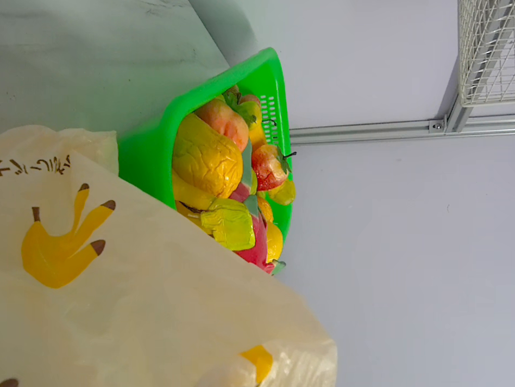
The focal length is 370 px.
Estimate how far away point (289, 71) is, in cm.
66.2
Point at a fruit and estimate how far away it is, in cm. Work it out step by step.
Location: (208, 160)
Edge pixels: (189, 183), (222, 135)
Apparent size = sqrt((222 - 189)^2 + (183 - 135)^2) = 58 px
Actual size ≈ 4.9 cm
Depth = focal length * actual size / apparent size = 370 * 4.9 / 58 = 31.3 cm
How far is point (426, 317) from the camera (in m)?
0.759
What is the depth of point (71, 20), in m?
0.300
